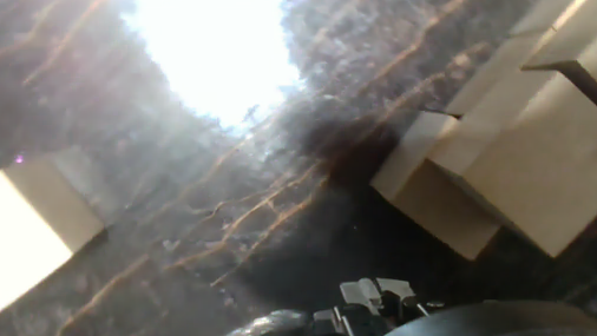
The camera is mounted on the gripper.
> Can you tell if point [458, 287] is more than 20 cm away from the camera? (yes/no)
Yes
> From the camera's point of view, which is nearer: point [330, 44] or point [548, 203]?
Point [548, 203] sits closer.
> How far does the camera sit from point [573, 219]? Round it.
Depth: 20 cm.
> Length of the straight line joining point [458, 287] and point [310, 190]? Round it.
My estimate is 10 cm.
